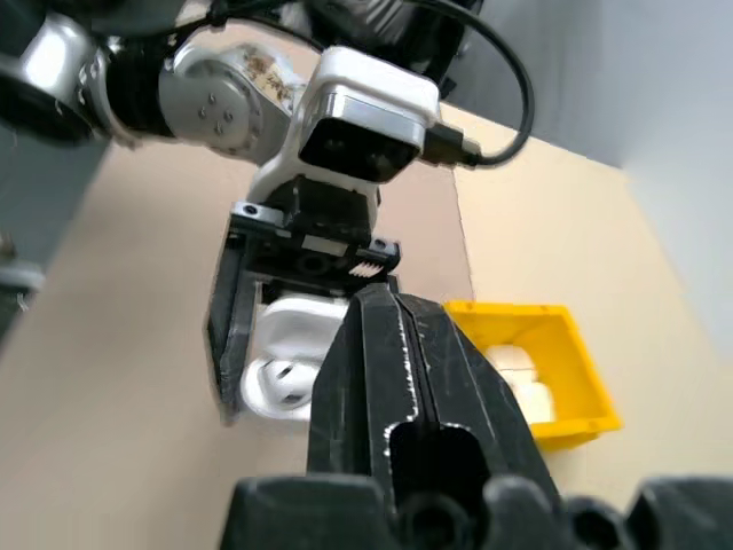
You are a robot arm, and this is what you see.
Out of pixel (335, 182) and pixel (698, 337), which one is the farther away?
pixel (698, 337)
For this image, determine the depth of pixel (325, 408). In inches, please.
2.5 inches
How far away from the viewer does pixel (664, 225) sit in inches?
27.3 inches
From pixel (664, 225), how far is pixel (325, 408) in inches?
31.3 inches
